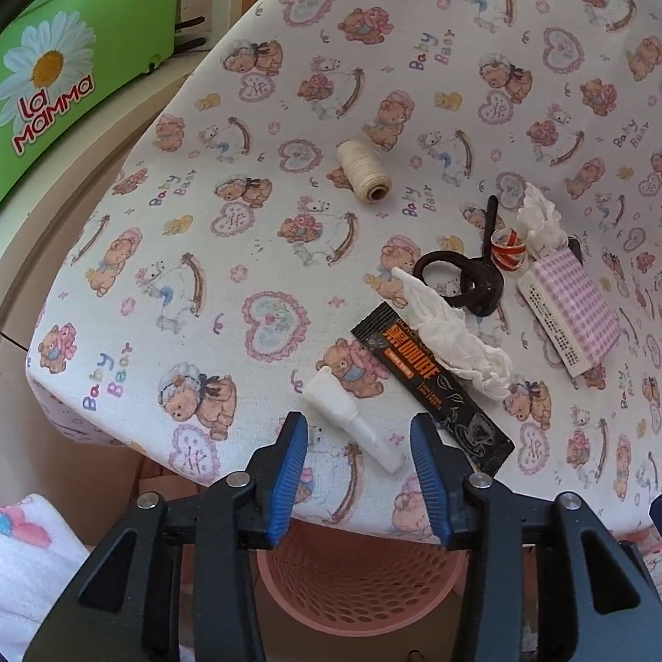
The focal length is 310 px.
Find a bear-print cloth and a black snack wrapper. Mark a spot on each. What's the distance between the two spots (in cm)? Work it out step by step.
Bear-print cloth: pixel (204, 325), depth ≈ 13.6 cm
Black snack wrapper: pixel (383, 332), depth ≈ 14.5 cm
Offset in the image plane ≈ 8.4 cm
Depth offset = 14.5 − 13.6 = 0.9 cm
Distance = √(offset in the image plane² + depth offset²) = √(8.4² + 0.9²) = 8.4 cm
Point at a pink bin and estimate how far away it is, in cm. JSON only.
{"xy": [346, 584], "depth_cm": 36.2}
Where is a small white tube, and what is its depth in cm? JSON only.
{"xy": [323, 391], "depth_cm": 12.5}
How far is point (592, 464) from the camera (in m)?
0.144
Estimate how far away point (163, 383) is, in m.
0.122
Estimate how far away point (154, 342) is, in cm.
12.7
